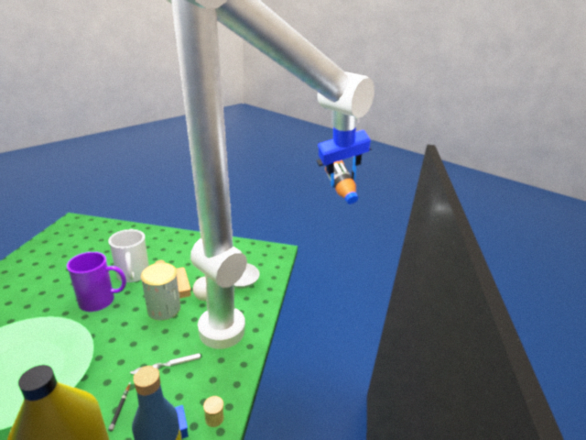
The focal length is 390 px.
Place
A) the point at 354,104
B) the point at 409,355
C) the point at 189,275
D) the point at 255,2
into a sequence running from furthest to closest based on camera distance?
the point at 189,275, the point at 409,355, the point at 354,104, the point at 255,2

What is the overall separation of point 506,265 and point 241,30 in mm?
2188

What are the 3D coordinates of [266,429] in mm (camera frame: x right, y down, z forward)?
(-88, 706, 1321)

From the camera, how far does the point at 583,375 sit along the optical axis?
5.235ft

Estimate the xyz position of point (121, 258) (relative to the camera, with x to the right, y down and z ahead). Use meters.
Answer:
(-0.416, 0.094, 0.947)

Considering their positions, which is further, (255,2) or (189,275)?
(189,275)

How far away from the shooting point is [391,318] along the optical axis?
1.141 meters

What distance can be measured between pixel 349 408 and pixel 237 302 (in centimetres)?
74.5

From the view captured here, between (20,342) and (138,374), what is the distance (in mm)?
480

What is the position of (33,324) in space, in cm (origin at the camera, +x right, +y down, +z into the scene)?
(-54.7, 22.1, 82.4)

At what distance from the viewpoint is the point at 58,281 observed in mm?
969

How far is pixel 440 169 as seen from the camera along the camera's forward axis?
0.830 m

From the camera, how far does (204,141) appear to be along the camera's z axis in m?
0.602

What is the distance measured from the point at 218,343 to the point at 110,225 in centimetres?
61.7

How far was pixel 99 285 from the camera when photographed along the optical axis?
867 millimetres

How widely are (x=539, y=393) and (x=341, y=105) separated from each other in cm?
54.9

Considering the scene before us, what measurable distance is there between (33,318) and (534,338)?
190.7 centimetres

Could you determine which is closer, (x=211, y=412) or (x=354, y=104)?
(x=211, y=412)

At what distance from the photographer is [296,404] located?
1.406 m

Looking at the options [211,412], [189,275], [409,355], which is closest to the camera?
[211,412]

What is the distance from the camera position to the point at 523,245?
2444mm

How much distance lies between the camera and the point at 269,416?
53.58 inches

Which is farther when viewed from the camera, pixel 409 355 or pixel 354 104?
pixel 409 355
